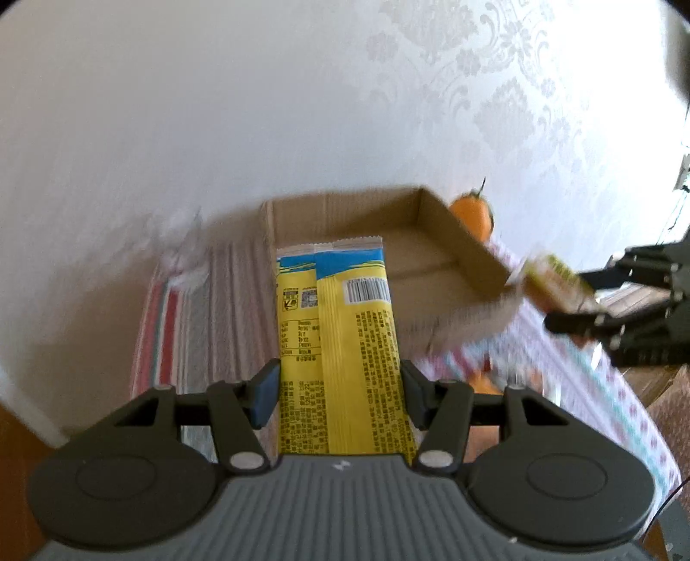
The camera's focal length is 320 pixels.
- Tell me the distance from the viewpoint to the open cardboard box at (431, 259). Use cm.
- 44.1 cm
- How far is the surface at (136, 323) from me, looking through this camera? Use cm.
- 49.3 cm
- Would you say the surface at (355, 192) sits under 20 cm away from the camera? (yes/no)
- no
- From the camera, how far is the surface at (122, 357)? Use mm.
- 529 mm
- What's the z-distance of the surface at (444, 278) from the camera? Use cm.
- 41.0 cm
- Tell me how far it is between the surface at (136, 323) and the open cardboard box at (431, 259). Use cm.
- 50.8 cm
